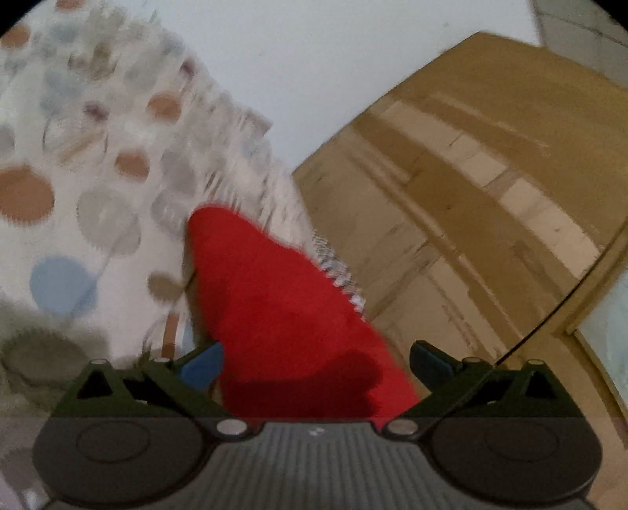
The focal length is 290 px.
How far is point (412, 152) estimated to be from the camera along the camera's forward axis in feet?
3.54

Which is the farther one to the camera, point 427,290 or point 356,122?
point 356,122

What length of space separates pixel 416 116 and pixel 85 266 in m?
1.36

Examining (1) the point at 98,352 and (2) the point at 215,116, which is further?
(2) the point at 215,116

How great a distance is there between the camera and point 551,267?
632mm

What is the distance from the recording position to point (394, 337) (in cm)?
84.9

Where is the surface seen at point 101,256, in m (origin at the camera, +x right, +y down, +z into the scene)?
(-0.155, -0.011, 0.167)

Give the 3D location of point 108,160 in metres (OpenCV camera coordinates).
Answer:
(-0.203, -0.109, 0.213)

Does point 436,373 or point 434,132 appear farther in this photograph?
point 434,132

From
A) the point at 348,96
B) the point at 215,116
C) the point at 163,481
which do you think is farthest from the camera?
the point at 348,96

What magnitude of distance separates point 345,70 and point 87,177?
4.622 feet

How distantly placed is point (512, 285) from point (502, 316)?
0.308 ft

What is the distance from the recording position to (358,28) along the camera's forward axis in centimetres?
103.6

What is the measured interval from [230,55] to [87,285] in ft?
4.18

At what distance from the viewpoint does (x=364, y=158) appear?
1.23 metres

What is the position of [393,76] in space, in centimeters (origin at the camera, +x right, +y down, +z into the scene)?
(41.3, -106.4, 128.3)

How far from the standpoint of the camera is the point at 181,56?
0.39 meters

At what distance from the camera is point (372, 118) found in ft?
4.29

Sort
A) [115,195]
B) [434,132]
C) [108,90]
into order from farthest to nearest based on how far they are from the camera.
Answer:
[434,132] > [108,90] > [115,195]

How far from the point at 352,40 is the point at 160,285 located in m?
1.46

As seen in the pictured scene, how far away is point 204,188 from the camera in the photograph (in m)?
0.36

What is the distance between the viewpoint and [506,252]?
73.2 centimetres

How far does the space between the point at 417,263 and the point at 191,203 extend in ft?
2.45
